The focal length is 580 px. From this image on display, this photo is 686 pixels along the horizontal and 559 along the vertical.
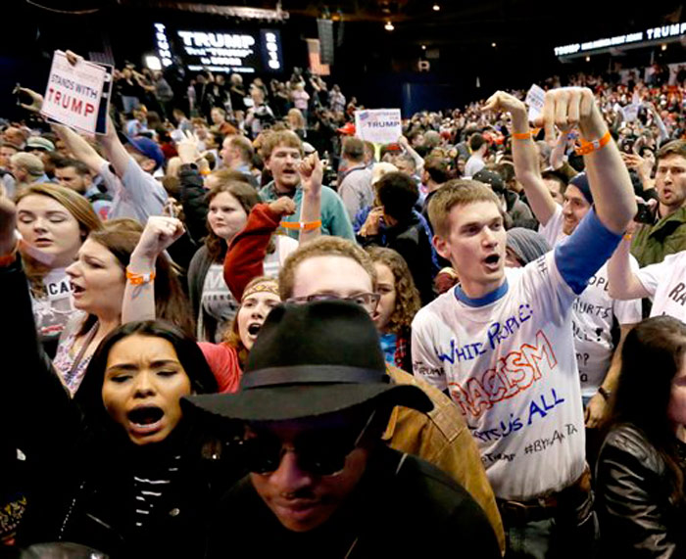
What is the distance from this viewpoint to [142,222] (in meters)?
3.60

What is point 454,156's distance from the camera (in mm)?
9164

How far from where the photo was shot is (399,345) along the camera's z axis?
2758mm

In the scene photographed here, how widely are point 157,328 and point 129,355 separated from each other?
4.7 inches

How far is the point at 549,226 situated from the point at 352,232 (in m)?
1.28

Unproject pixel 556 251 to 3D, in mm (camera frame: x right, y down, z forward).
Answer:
(725, -97, 1980)

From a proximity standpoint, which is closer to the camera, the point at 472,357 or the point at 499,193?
the point at 472,357

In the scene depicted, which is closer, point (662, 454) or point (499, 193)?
point (662, 454)

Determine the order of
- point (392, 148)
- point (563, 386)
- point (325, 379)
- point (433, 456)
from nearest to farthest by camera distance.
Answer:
point (325, 379)
point (433, 456)
point (563, 386)
point (392, 148)

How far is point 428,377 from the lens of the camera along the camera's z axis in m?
2.19

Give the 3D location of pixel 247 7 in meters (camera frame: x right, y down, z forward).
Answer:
(-3.47, -9.88, 21.11)

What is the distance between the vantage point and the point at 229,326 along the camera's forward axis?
9.28 feet

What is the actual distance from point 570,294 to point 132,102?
1598cm

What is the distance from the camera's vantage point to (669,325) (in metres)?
2.14

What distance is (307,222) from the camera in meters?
2.98

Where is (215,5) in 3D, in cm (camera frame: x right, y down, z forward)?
(-450, -965, 2047)

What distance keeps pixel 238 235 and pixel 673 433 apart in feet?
6.54

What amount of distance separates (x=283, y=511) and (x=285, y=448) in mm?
120

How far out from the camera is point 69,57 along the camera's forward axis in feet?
11.9

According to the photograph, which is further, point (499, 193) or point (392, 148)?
point (392, 148)

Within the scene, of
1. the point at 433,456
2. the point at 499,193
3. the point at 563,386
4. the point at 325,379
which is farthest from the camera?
the point at 499,193

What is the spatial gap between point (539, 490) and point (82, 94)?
336 centimetres

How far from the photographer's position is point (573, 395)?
2059mm
